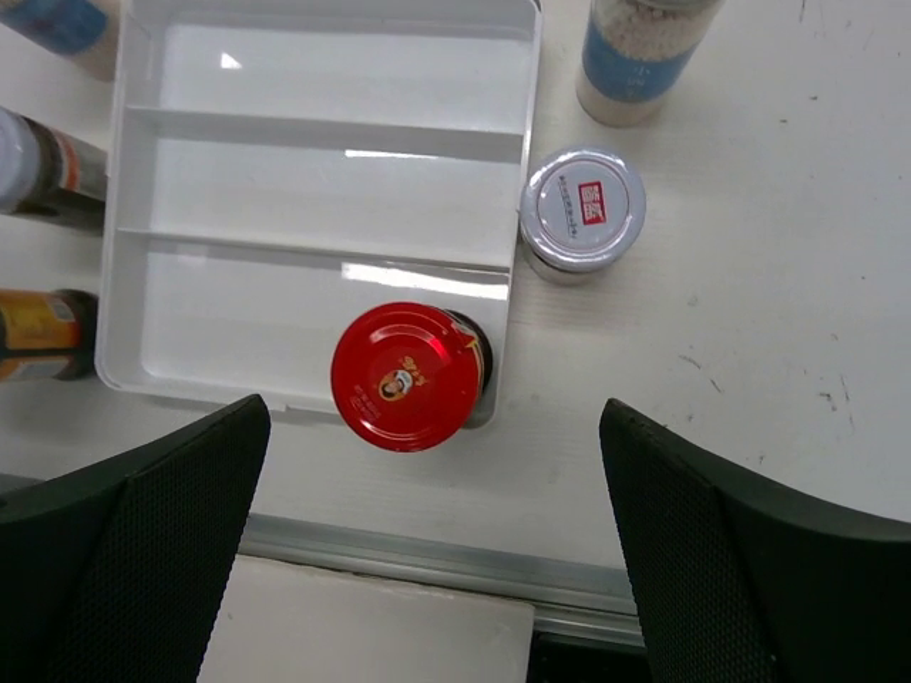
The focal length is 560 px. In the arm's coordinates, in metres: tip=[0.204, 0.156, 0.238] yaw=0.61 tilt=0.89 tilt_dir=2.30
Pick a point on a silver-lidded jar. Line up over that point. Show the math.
Silver-lidded jar: pixel (584, 199)
Going straight down, the gripper lands at: (473, 388)
Error right in the image ≈ 0.049 m
Error up in the image ≈ 0.090 m
Image right, in the arm's axes = (cos(yaw), sin(yaw)) = (cos(0.61), sin(0.61)) = (0.820, 0.573)
Image up, in the arm's axes = (-sin(yaw), cos(yaw)) = (-0.573, 0.820)
Move = error right · image right + error up · image up = 0.049 · (0.820, 0.573) + 0.090 · (-0.573, 0.820) = (-0.011, 0.102) m
New position = tip + move = (0.204, 0.156) + (-0.011, 0.102) = (0.193, 0.258) m
Distance to move = √((-0.011)² + 0.102²) = 0.103 m
Lined up to begin with (within 0.02 m)? 0.103 ≥ 0.02, so no
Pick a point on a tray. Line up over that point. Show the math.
Tray: pixel (320, 155)
Going straight down, the gripper lands at: (473, 388)
Error right in the image ≈ -0.121 m
Error up in the image ≈ 0.148 m
Image right, in the arm's axes = (cos(yaw), sin(yaw)) = (cos(0.61), sin(0.61)) = (0.820, 0.573)
Image up, in the arm's axes = (-sin(yaw), cos(yaw)) = (-0.573, 0.820)
Move = error right · image right + error up · image up = -0.121 · (0.820, 0.573) + 0.148 · (-0.573, 0.820) = (-0.184, 0.052) m
New position = tip + move = (0.204, 0.156) + (-0.184, 0.052) = (0.020, 0.208) m
Distance to move = √((-0.184)² + 0.052²) = 0.191 m
Lined up to begin with (within 0.02 m)? 0.191 ≥ 0.02, so no
